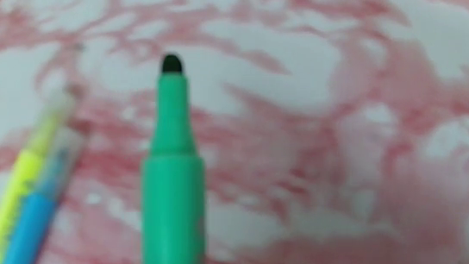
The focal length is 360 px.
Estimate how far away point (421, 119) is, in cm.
14.3
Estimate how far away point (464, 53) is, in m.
0.145
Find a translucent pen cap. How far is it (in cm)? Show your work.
Position in the image: (69, 141)
Opposite edges: (46, 196), (74, 130)
Size in the image = sqrt((74 - 46)**2 + (196 - 130)**2) = 72 px
Real size ~ 3.5 cm
Distance = focal length * real size / size in the image = 360 * 3.5 / 72 = 17.5 cm
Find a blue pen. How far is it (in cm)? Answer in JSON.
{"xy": [40, 204], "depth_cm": 16.2}
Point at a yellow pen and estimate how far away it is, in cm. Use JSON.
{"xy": [59, 109], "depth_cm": 18.4}
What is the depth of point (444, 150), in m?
0.136
